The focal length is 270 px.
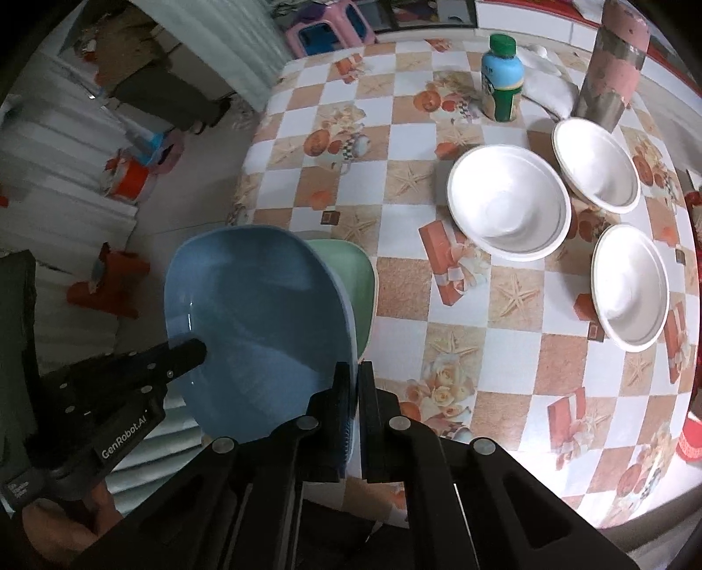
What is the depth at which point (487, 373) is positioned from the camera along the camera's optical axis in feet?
0.81

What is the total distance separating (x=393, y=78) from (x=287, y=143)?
206 mm

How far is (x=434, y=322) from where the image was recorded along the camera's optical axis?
0.27 metres

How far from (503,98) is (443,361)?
319 millimetres

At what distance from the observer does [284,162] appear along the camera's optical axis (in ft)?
1.18

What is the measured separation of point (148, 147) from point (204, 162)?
95.0 centimetres

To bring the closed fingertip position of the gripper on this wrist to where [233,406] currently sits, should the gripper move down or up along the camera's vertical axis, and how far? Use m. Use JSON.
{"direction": "down", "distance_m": 0.033}

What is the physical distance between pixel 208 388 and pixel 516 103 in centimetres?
43.0

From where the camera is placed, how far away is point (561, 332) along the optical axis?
0.727 ft

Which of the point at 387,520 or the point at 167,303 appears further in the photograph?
the point at 387,520

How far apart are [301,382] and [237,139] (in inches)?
61.79

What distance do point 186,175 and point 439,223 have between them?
175.5 cm

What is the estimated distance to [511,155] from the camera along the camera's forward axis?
0.728 ft

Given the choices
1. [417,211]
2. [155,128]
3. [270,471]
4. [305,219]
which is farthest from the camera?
[155,128]

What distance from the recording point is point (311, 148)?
1.149 ft

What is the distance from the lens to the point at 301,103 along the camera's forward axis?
37.0 cm

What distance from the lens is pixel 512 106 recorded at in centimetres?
22.5

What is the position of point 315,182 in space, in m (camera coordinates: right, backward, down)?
(-0.052, -0.340, -0.159)

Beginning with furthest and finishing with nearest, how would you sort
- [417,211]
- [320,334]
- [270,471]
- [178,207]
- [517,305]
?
1. [178,207]
2. [417,211]
3. [517,305]
4. [320,334]
5. [270,471]

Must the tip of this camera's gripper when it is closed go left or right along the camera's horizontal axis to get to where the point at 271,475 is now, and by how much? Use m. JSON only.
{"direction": "left", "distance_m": 0.021}

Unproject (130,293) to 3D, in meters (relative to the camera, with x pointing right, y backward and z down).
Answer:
(-1.611, -1.459, -0.048)

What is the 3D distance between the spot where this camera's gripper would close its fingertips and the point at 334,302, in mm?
37

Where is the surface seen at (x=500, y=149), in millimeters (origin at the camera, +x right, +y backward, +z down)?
(155, -223, -159)

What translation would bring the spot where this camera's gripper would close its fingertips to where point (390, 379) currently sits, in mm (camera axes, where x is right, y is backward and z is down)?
(38, -149, 48)

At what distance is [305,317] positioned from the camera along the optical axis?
0.14m

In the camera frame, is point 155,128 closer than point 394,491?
No

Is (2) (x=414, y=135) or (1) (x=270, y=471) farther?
(2) (x=414, y=135)
